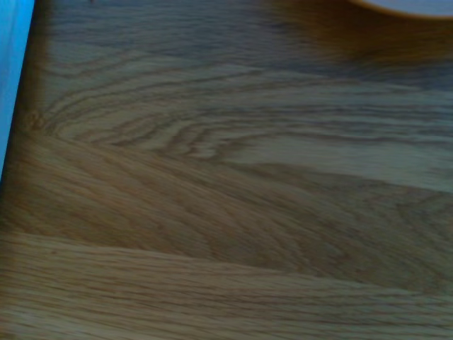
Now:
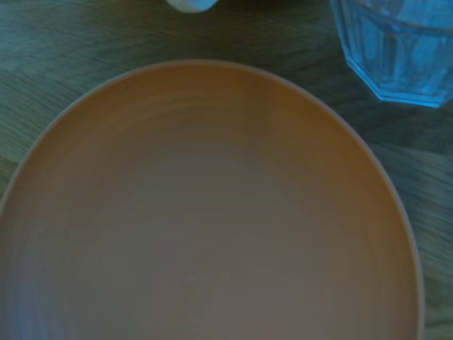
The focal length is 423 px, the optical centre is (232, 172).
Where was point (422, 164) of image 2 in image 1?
out of view
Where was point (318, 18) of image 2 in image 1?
out of view
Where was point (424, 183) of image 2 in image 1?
out of view
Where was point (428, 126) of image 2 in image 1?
out of view
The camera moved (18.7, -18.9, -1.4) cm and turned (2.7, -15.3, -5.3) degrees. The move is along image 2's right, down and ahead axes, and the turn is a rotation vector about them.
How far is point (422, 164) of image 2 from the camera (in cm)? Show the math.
Same point in image 1: out of view, so can't triangulate
Estimated depth ≈ 18.7 cm
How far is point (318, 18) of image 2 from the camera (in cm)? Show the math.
Same point in image 1: out of view, so can't triangulate
Estimated depth ≈ 20.9 cm
